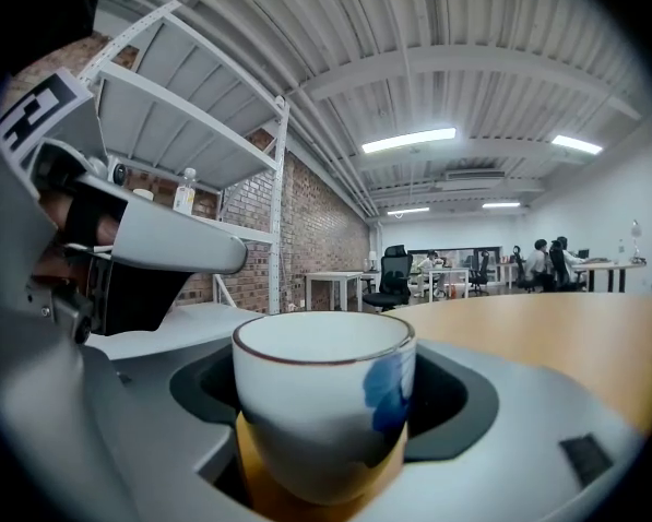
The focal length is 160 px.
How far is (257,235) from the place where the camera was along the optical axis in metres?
0.700

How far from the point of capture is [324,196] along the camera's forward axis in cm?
257.3

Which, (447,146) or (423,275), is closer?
(447,146)

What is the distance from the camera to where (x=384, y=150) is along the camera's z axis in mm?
2314

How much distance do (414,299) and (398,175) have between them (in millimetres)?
2674

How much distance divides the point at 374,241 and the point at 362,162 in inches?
100.30

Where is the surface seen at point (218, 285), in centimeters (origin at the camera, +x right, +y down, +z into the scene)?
(-75.4, 17.6, 104.6)

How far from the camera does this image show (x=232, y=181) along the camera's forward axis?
910 millimetres

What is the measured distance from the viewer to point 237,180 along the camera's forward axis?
90.6 cm

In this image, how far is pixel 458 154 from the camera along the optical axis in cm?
185.9

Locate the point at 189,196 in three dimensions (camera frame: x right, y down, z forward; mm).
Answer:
(-459, -215, 441)

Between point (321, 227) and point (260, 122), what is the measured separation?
1.707 metres

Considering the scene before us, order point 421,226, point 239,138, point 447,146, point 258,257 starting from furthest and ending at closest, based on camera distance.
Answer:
point 421,226 > point 447,146 > point 258,257 > point 239,138

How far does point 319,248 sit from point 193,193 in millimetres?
1967

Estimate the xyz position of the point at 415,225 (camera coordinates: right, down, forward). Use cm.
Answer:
(242.9, -95.9, 407.0)

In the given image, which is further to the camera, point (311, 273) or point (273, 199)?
point (311, 273)

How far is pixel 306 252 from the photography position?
82.17 inches

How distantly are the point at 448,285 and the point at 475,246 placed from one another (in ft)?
4.710

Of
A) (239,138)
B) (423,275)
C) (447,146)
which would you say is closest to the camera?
(239,138)

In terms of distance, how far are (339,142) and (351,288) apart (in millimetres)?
2779

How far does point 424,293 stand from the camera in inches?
141.03

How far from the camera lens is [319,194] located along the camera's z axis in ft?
7.921

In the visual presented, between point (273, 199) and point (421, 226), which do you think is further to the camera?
point (421, 226)
